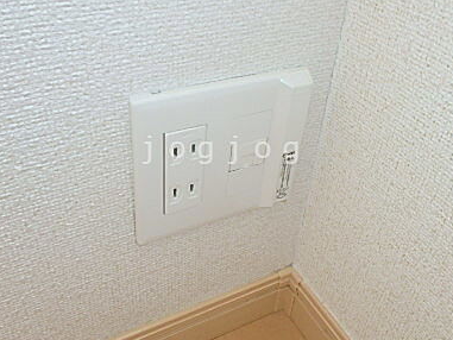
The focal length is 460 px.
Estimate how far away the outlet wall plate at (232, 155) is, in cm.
33.0
